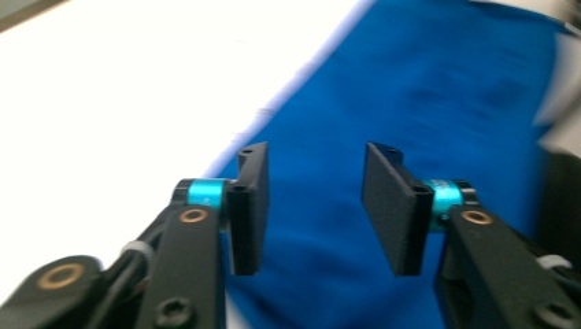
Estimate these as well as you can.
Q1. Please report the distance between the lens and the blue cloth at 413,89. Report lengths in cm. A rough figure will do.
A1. 22

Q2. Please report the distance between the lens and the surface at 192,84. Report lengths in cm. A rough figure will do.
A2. 25

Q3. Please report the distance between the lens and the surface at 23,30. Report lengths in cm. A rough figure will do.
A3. 34

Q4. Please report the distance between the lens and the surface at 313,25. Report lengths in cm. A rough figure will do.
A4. 29

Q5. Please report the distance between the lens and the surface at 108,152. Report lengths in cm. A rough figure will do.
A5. 21

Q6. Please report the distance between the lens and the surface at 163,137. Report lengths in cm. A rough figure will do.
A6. 21

